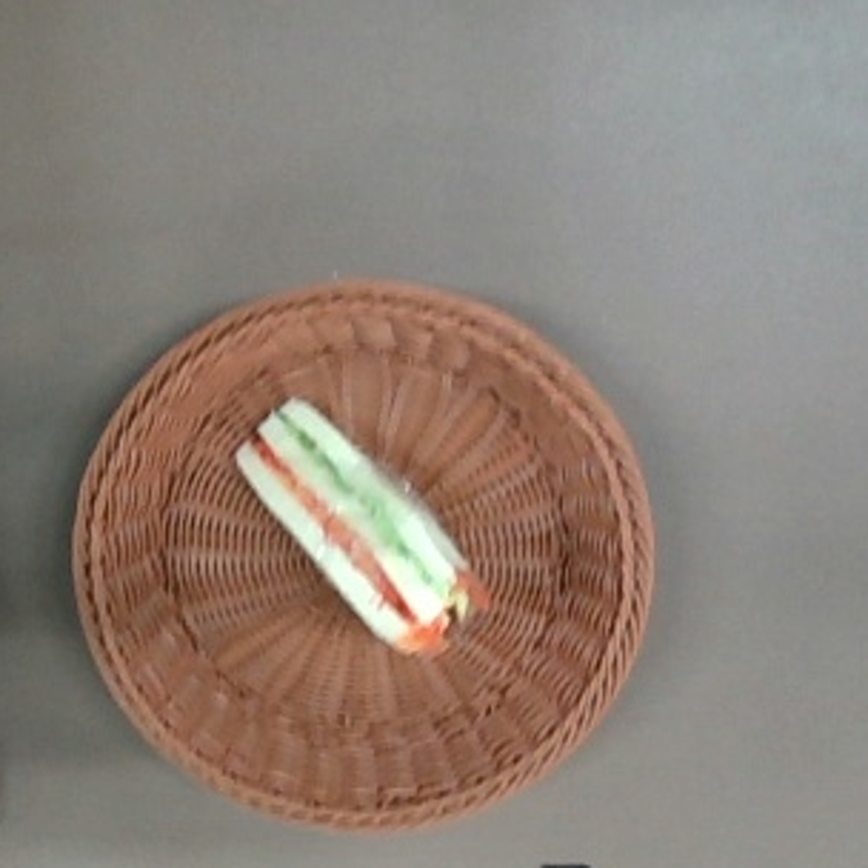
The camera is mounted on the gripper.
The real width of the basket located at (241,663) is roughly 29 cm.
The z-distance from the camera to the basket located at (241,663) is 62 cm.
